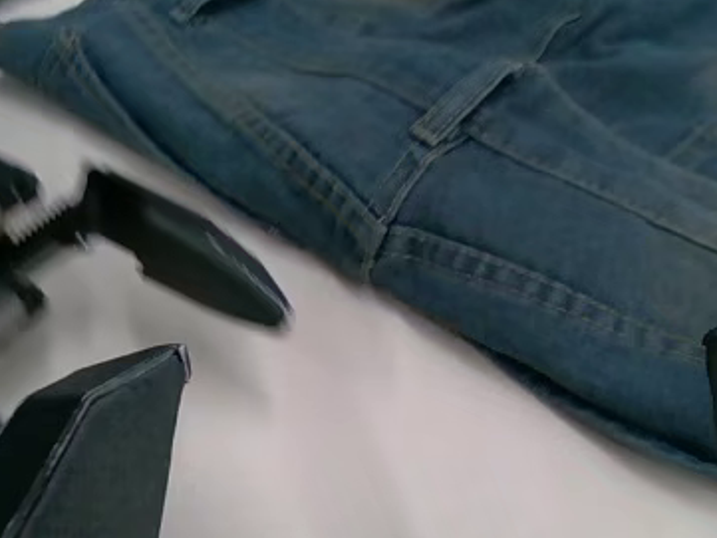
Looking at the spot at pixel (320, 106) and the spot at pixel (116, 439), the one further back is the spot at pixel (320, 106).
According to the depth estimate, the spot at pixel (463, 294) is 26.1 cm from the camera.
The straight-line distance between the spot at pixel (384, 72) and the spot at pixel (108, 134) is 12.4 cm.
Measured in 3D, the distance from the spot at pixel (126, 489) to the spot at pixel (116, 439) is 0.6 cm.
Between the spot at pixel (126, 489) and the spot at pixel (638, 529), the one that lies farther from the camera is the spot at pixel (638, 529).
